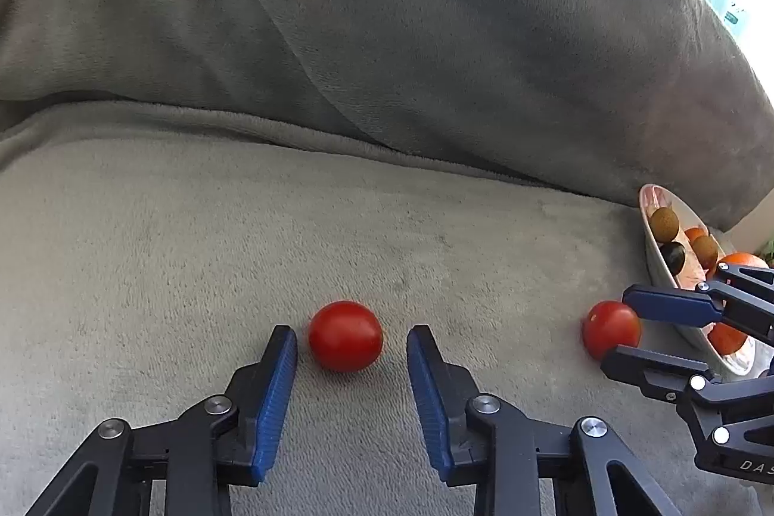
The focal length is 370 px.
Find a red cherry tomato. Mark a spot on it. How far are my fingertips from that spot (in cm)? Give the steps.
Where the fingertips would meet: pixel (351, 336), depth ≈ 13.1 cm
Red cherry tomato: pixel (344, 330), depth ≈ 11.6 cm
Ahead = object depth - fingertip depth = 11.6 - 13.1 = -1.5 cm
Right of the fingertips ≈ -0.2 cm
Down from the fingertips ≈ -0.6 cm
Straight-line distance = sqrt(ahead^2 + right^2 + down^2) = sqrt((-1.5)^2 + (-0.2)^2 + (-0.6)^2) = 1.6 cm
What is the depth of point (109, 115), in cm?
16.6
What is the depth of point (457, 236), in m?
0.181
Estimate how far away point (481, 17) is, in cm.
13.4
